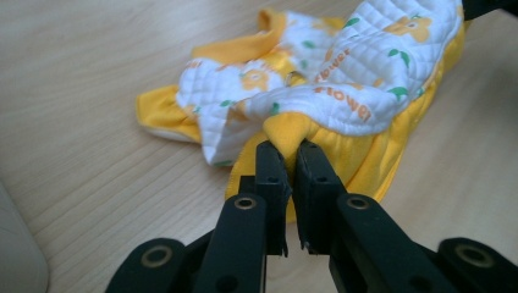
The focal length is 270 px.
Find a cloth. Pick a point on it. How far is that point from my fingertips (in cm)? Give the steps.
Where the fingertips would meet: at (281, 164), depth ≈ 11.4 cm
Cloth: at (372, 79), depth ≈ 15.7 cm
Forward = object depth - fingertip depth = 15.7 - 11.4 = 4.3 cm
Right of the fingertips ≈ 5.7 cm
Down from the fingertips ≈ -4.7 cm
Distance = √(forward² + right² + down²) = √(4.3² + 5.7² + (-4.7)²) = 8.5 cm
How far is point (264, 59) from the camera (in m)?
0.241
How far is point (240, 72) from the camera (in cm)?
22.4
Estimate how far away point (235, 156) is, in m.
0.187
